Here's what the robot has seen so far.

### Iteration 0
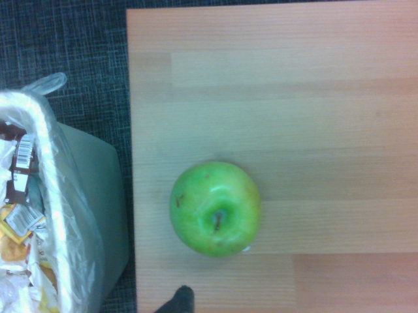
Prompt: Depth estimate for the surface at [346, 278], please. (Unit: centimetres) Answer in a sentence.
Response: That's 31.8 centimetres.

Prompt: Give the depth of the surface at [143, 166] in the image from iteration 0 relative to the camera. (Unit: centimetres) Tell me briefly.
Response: Approximately 33.3 centimetres.


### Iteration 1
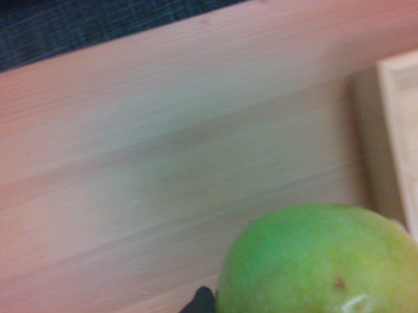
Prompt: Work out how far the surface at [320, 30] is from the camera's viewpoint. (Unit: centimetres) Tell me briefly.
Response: About 25.8 centimetres from the camera.

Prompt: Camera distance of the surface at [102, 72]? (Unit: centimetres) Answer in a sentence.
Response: I'd estimate 24.4 centimetres.


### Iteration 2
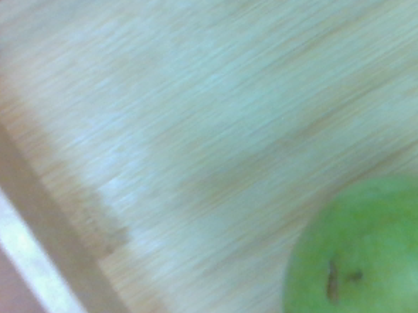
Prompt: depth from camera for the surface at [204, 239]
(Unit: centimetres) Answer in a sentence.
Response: The depth is 24.1 centimetres.

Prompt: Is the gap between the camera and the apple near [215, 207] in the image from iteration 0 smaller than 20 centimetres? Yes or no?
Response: No.

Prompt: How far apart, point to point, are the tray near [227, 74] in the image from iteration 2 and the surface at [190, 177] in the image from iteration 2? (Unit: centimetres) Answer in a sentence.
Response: It comes to 3.0 centimetres.

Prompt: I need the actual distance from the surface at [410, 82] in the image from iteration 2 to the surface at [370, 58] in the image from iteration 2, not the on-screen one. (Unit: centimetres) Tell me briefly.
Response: roughly 1.3 centimetres

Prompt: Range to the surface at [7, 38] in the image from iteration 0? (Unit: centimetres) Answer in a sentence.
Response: That's 92.3 centimetres.

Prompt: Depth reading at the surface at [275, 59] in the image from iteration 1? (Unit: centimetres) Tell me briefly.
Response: Approximately 25.5 centimetres.

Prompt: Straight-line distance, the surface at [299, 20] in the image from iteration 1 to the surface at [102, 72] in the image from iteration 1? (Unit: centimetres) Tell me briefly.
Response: Straight line: 12.9 centimetres.

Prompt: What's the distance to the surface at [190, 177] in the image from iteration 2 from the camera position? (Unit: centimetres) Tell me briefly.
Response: Around 23.9 centimetres.

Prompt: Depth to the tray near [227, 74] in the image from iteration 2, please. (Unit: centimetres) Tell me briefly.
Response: Approximately 23.4 centimetres.

